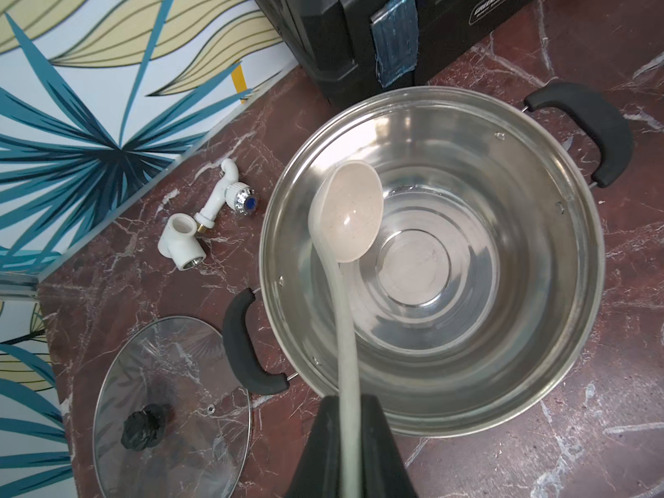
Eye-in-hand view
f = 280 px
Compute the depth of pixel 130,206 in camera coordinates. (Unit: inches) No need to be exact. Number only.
19
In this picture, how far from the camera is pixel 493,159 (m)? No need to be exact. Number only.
0.25
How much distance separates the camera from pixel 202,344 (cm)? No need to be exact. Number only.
39
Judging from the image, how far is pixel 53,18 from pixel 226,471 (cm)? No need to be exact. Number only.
50
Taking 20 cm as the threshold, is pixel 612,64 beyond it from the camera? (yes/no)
Yes.
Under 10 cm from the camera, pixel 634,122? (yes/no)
No.
